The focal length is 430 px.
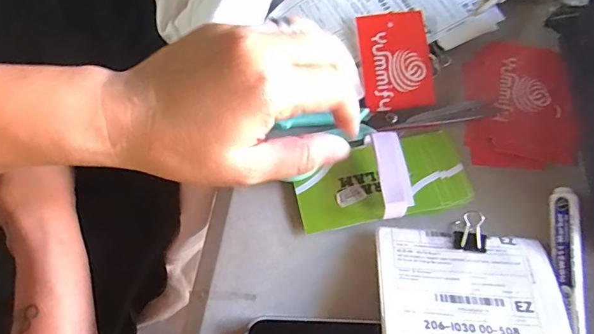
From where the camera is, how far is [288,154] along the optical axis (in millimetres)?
228

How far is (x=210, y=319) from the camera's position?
0.245m

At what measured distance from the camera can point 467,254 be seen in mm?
258

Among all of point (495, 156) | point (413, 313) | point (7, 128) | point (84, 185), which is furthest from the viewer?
point (84, 185)

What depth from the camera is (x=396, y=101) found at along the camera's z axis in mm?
308

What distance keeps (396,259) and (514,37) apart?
0.214 meters

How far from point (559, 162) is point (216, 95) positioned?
0.784ft

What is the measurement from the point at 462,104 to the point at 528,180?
0.223 feet

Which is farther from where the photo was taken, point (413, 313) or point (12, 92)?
point (413, 313)

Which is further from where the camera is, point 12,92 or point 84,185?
point 84,185

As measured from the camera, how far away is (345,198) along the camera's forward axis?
0.903ft

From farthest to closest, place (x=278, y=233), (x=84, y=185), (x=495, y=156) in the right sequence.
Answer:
1. (x=84, y=185)
2. (x=495, y=156)
3. (x=278, y=233)

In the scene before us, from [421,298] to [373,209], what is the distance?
0.060 m

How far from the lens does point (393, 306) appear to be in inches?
9.31

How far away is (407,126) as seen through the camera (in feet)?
0.989

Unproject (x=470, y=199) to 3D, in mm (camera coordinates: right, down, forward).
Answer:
(112, 21, 281)

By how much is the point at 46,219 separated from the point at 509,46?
35.6cm

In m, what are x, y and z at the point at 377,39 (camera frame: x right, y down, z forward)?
(0.059, -0.093, 0.315)

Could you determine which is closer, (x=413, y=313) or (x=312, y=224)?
(x=413, y=313)

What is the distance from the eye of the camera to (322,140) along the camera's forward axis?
9.35 inches

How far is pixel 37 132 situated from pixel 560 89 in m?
0.340

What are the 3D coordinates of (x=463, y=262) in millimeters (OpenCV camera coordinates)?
(98, 56, 255)

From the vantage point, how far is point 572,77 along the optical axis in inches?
12.54
